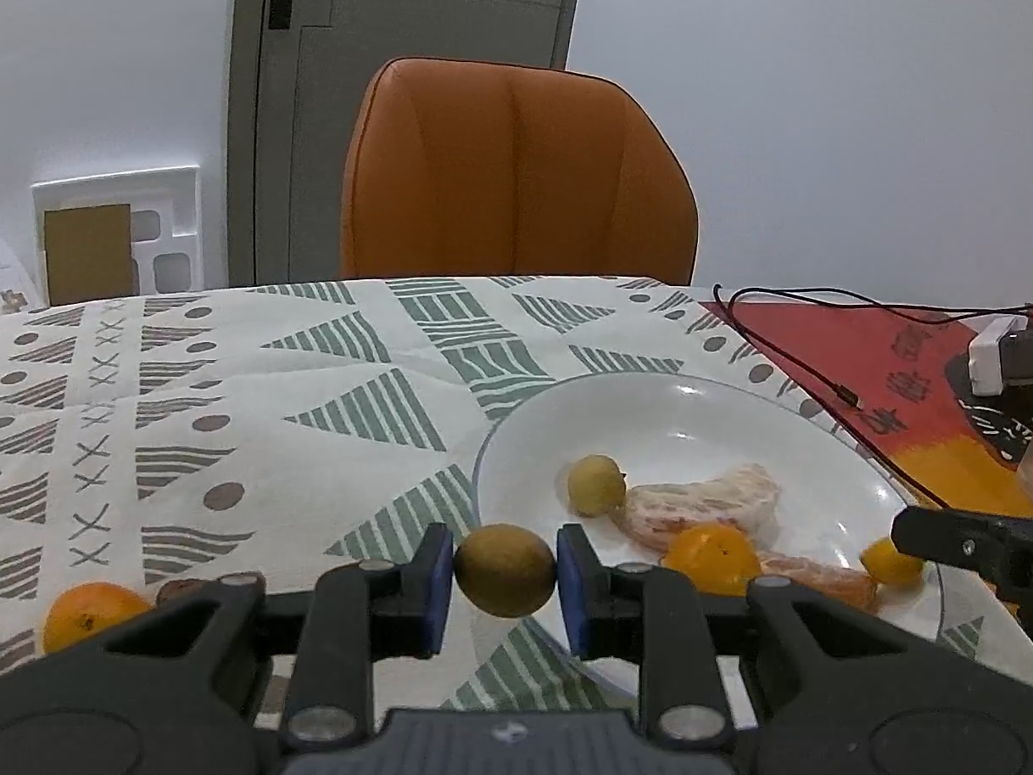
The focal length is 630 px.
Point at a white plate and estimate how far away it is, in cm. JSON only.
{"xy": [663, 425], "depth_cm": 31.7}
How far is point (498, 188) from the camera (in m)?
0.740
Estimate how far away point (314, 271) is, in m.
1.657
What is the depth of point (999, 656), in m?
0.217
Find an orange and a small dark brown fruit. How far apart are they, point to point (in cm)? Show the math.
Orange: pixel (92, 606), depth ≈ 15.9 cm
Small dark brown fruit: pixel (503, 564), depth ≈ 13.0 cm
Difference across the image ≈ 13.4 cm
Depth difference = 15.9 - 13.0 = 2.9 cm
Straight-line distance = sqrt(difference across the image^2 + depth difference^2) = sqrt(13.4^2 + 2.9^2) = 13.7 cm
